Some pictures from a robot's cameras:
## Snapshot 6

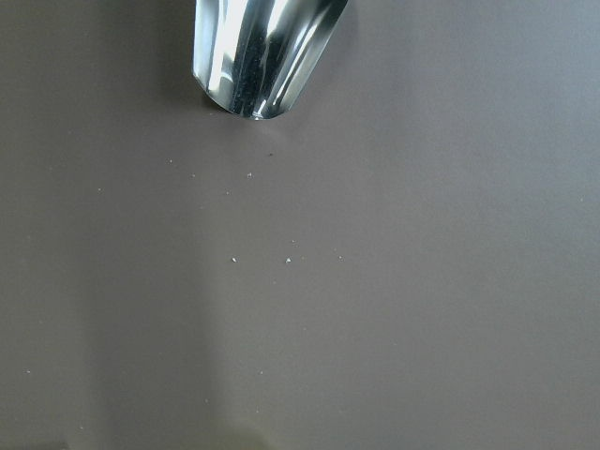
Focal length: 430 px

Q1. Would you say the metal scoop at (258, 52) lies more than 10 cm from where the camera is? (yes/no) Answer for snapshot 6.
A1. Yes.

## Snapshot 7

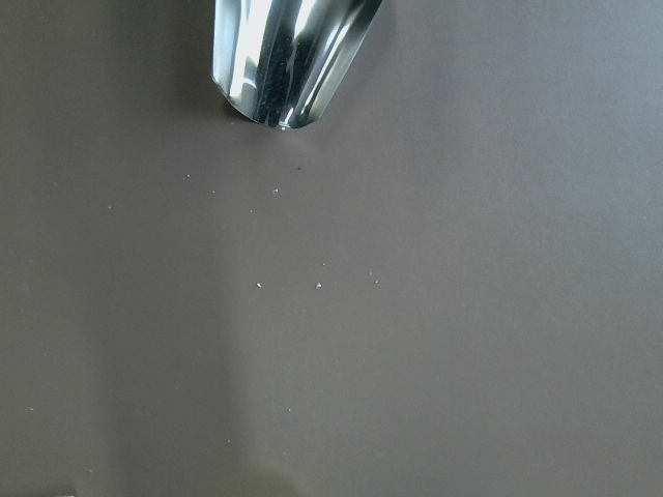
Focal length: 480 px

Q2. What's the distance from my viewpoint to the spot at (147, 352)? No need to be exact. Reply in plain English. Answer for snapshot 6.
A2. The scene depth at the spot at (147, 352) is 32 cm.

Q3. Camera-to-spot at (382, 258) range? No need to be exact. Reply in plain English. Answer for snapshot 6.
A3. Seen from the camera, the spot at (382, 258) lies at a depth of 32 cm.

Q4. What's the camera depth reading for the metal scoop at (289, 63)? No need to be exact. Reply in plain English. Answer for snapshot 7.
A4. The photo places the metal scoop at (289, 63) at a depth of 29 cm.

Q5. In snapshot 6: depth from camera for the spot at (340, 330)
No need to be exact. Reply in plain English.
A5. The z-distance from the camera to the spot at (340, 330) is 33 cm.

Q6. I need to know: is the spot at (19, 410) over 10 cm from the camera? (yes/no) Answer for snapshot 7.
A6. Yes.

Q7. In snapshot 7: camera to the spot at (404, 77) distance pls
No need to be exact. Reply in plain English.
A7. The distance between the lens and the spot at (404, 77) is 31 cm.

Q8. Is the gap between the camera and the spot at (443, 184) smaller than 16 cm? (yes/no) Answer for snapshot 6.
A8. No.

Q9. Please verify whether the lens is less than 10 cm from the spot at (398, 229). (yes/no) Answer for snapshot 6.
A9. No.

